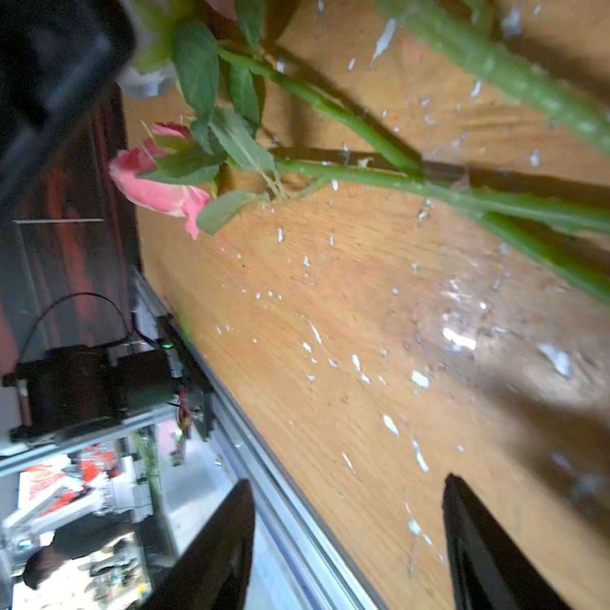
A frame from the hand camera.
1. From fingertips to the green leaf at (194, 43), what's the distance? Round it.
22 centimetres
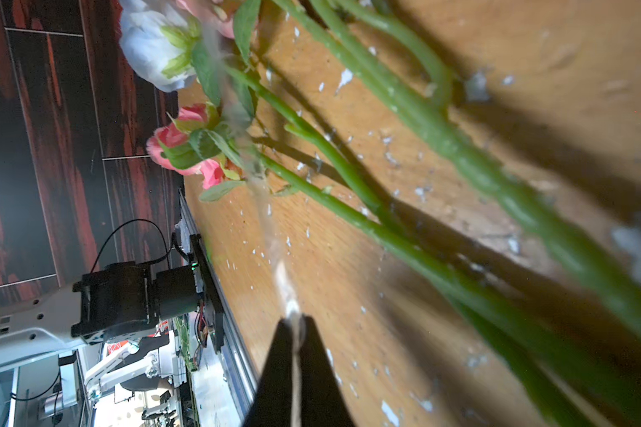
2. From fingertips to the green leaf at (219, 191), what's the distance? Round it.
12 centimetres
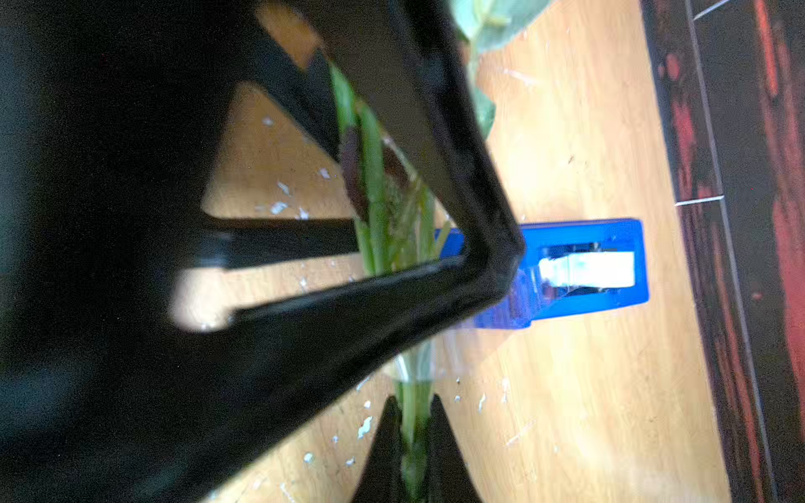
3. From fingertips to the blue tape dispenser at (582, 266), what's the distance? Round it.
14 centimetres
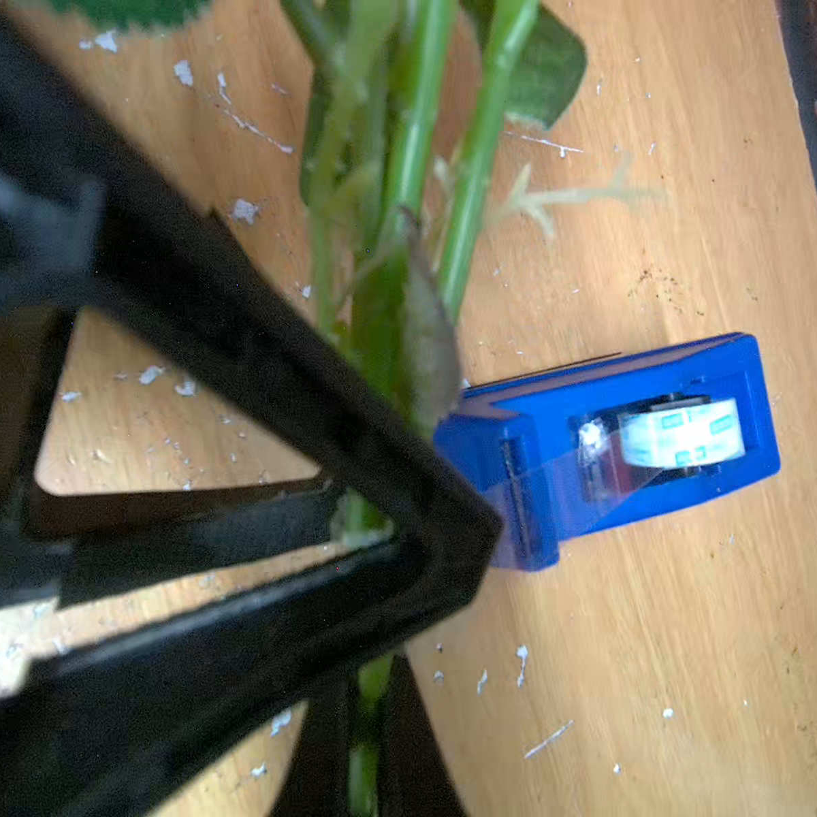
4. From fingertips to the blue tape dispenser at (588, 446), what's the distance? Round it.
11 centimetres
